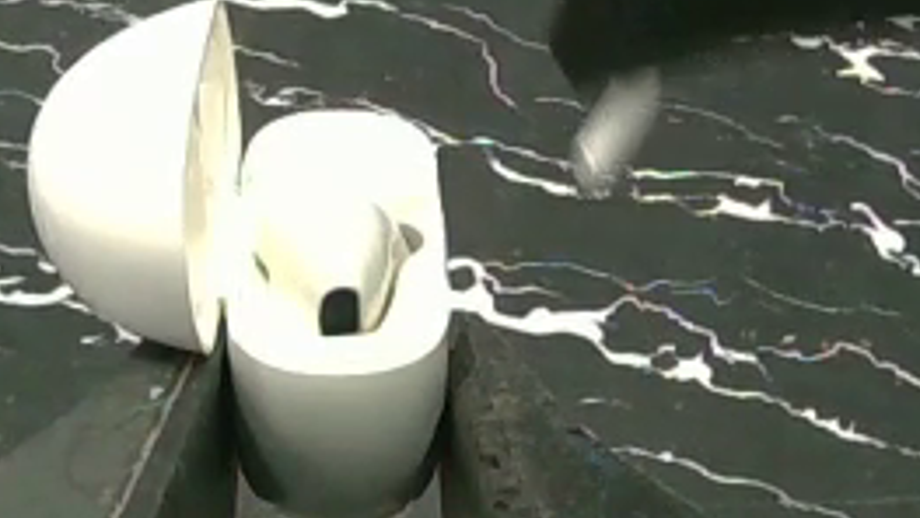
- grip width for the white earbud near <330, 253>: 1.4 centimetres
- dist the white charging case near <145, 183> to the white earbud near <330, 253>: 2.0 centimetres
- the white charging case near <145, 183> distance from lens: 11.7 centimetres
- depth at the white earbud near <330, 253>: 12.7 centimetres
